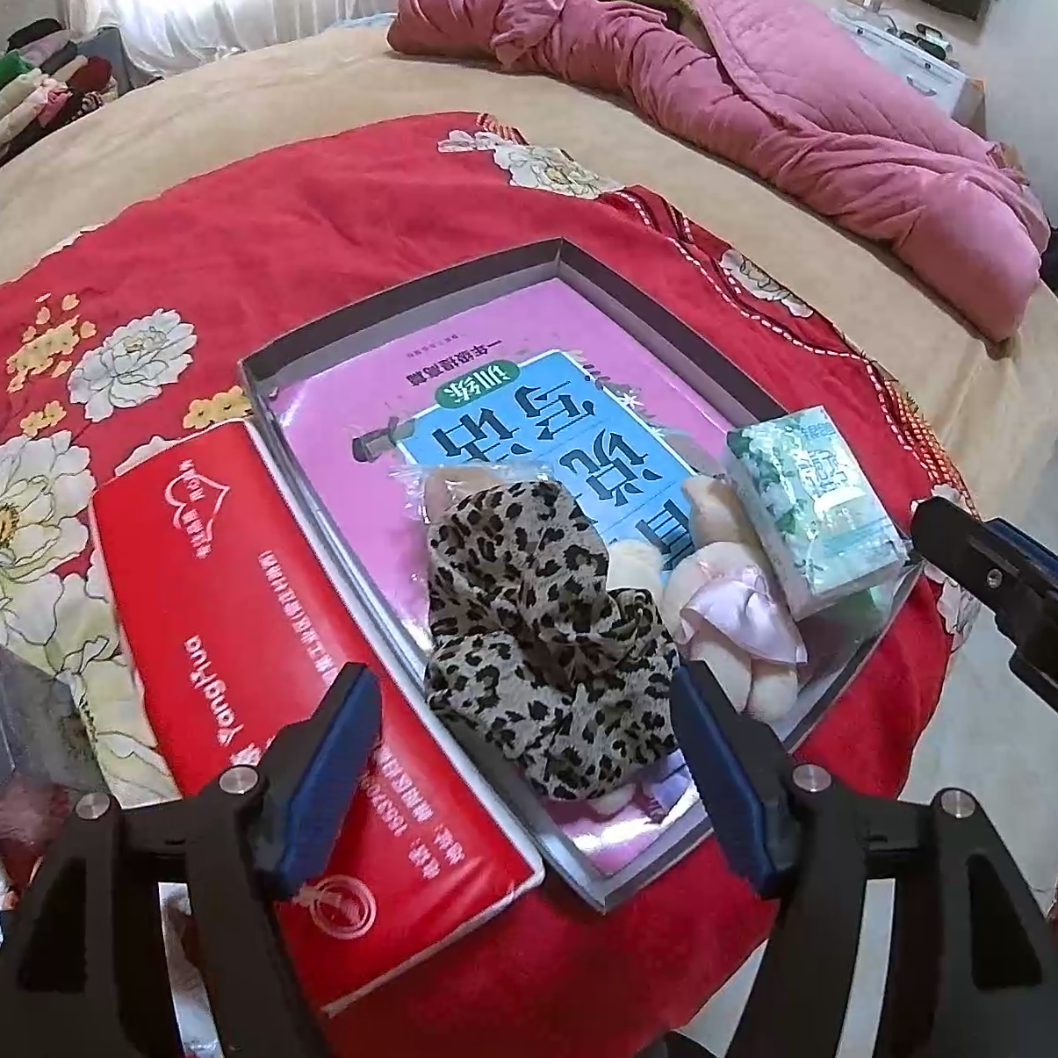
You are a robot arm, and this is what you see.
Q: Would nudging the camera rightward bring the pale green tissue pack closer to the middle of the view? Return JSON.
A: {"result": "yes"}
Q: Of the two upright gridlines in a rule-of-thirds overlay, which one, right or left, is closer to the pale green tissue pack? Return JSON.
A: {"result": "right"}
